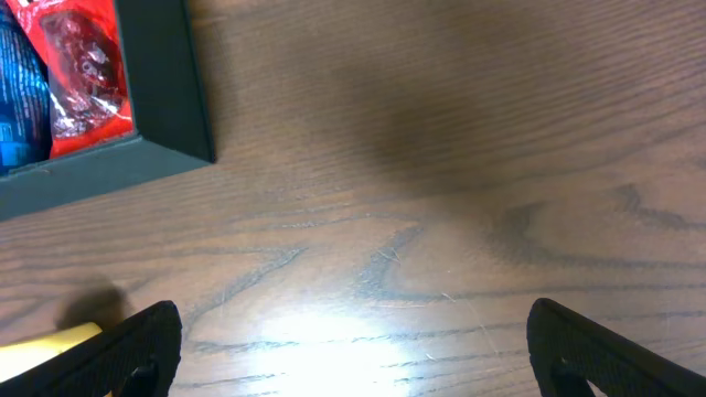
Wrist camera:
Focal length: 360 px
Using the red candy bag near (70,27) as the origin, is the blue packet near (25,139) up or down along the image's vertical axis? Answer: down
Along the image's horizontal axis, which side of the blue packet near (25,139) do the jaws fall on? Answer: right
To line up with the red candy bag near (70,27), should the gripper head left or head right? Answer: left
